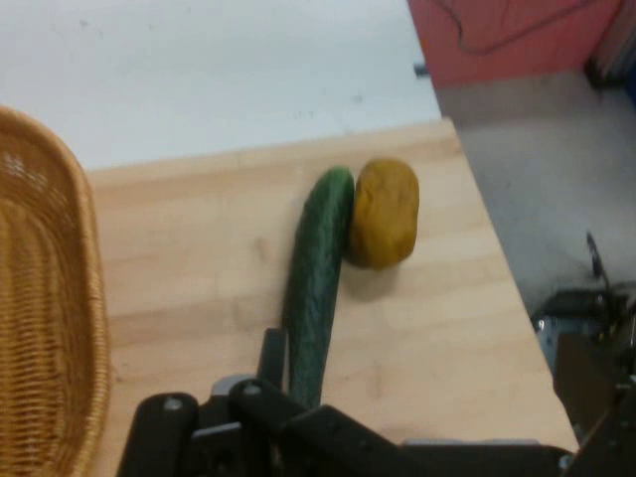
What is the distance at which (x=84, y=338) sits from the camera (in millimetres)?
416

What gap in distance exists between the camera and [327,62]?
23.08 inches

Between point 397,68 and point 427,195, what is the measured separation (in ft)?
0.518

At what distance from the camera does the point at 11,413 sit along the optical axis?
40.0cm

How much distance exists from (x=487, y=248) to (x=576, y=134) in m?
1.180

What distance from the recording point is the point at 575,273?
1.323 metres

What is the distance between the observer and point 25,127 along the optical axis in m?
0.440

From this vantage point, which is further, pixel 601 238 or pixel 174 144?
pixel 601 238

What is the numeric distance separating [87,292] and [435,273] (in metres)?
0.250

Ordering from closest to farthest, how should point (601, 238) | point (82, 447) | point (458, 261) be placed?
point (82, 447) → point (458, 261) → point (601, 238)

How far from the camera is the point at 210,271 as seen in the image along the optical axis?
0.464m

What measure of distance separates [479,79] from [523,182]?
311 mm

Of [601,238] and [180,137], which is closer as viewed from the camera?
[180,137]

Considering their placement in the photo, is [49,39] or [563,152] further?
[563,152]

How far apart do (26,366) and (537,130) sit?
136.9 centimetres

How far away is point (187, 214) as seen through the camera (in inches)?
19.21

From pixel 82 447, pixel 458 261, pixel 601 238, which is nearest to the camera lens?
pixel 82 447

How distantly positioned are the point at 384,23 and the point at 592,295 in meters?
0.854

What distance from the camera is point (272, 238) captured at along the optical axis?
478 millimetres

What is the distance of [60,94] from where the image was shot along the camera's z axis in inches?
21.92

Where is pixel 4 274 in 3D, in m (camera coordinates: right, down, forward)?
(-0.231, 0.027, 0.447)

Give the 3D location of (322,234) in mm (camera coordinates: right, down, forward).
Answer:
(3, -3, 435)

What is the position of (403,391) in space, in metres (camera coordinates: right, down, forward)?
(0.060, 0.107, 0.422)
